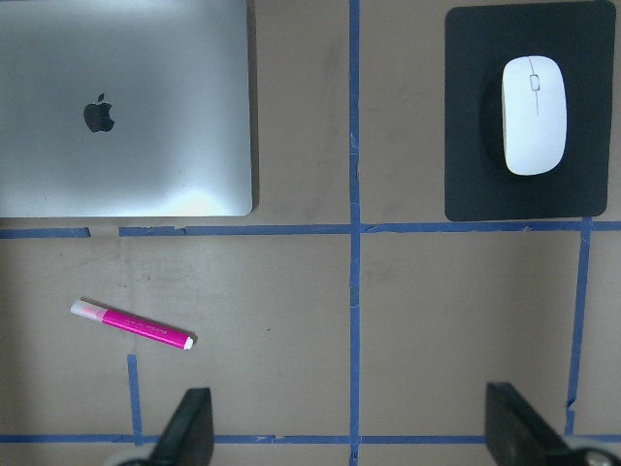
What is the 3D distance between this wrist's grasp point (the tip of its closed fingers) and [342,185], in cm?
32.4

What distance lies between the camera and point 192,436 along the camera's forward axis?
0.124 meters

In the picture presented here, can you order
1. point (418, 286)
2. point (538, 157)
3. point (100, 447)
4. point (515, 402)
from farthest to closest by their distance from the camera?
point (100, 447)
point (418, 286)
point (538, 157)
point (515, 402)

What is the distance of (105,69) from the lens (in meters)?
0.445

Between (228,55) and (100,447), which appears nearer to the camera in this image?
(228,55)

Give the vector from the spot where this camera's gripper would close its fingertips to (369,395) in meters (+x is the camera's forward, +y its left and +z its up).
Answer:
(0.339, -0.051, -0.122)

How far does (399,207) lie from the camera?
18.39 inches

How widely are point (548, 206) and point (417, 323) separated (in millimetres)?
181

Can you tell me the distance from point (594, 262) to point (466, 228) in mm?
140

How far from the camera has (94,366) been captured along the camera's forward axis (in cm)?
50.4

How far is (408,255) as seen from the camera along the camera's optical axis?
0.475m

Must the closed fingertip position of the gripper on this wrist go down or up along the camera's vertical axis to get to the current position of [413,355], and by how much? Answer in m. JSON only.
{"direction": "down", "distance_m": 0.076}

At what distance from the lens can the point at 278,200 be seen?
469 millimetres

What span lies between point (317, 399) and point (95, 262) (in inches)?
11.20

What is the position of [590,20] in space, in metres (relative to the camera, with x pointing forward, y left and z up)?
(0.436, -0.271, 0.207)

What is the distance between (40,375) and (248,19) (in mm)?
448

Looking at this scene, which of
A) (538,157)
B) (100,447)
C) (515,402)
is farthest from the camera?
(100,447)

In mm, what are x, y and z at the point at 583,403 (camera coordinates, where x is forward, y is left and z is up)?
(494, -298, -187)

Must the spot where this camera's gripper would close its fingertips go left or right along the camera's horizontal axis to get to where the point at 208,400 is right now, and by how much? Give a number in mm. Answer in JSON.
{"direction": "left", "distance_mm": 44}

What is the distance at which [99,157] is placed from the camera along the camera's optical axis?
1.504ft

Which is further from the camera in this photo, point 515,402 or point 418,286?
point 418,286

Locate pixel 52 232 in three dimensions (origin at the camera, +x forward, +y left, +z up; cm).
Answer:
(48.2, 27.8, 0.1)

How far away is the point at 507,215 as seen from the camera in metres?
0.465

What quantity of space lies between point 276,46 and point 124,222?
0.240 m

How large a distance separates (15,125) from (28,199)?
7.5cm

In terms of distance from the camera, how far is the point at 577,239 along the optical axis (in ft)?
1.534

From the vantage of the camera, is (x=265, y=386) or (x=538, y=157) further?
(x=265, y=386)
